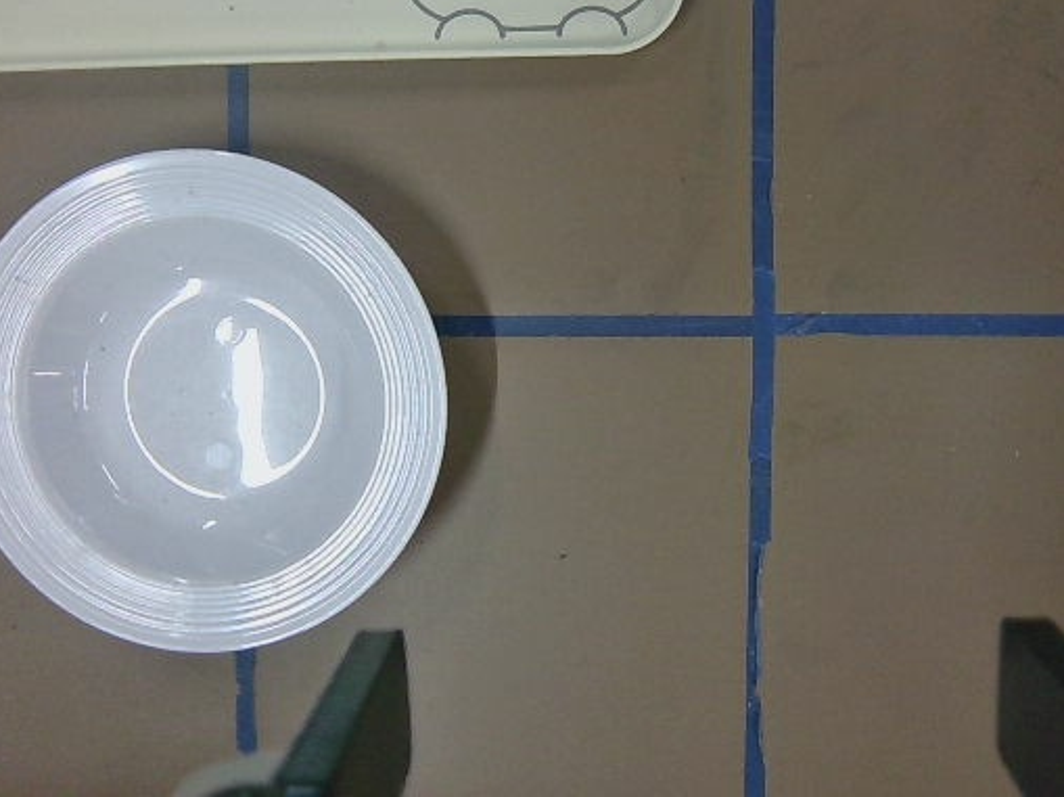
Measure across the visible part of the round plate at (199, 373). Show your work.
Physical size: about 22.3 cm
Edges: (198, 151), (198, 649)
Size in the image = 649 - 151 = 498 px
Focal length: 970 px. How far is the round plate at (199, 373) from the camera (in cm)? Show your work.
Depth = focal length * physical size / size in the image = 970 * 22.3 / 498 = 43.4 cm
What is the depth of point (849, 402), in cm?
45.0
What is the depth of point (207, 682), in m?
0.464
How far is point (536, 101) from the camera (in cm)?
44.4
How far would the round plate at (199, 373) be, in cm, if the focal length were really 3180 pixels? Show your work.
Depth = focal length * physical size / size in the image = 3180 * 22.3 / 498 = 142.4 cm
